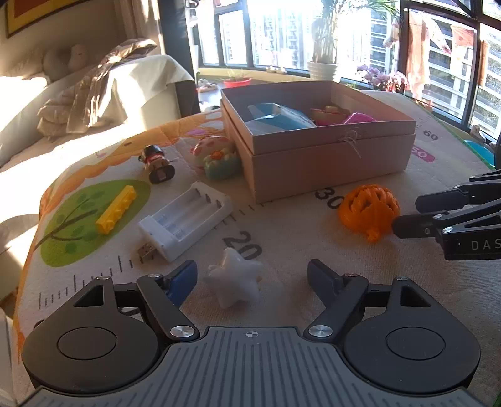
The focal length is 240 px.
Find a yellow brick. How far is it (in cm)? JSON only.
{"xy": [121, 204], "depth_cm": 22.1}
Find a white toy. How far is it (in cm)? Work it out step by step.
Position in the image: (234, 279)
Edge pixels: (207, 283), (262, 268)
Apparent size = sqrt((262 - 207)^2 + (283 - 268)^2) = 57 px
Real size ≈ 3.6 cm
Depth = focal length * real size / apparent size = 240 * 3.6 / 57 = 15.2 cm
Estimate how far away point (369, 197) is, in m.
0.17
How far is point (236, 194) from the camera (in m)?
0.24
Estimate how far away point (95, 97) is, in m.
0.63
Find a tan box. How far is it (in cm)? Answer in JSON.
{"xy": [282, 164], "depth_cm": 19.9}
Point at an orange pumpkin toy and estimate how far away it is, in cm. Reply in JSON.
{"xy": [369, 209], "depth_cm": 17.3}
